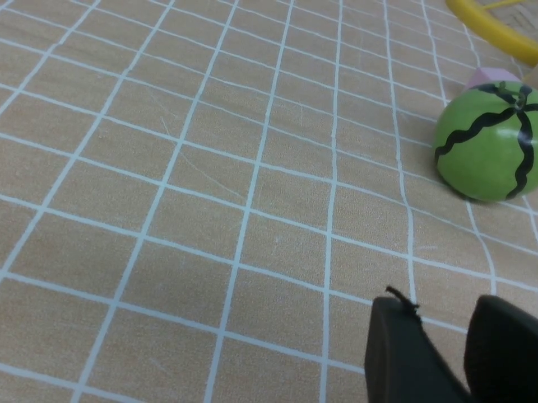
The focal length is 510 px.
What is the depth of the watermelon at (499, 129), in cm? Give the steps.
Actual size ≈ 7.2 cm
Edges: (499, 81), (499, 200)
Size in the image = 200 − 81 = 119 px
Depth = focal length × actual size / size in the image = 510 × 7.2 / 119 = 30.9 cm
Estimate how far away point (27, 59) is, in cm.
30.9
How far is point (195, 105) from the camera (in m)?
0.323
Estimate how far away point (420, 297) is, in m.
0.266
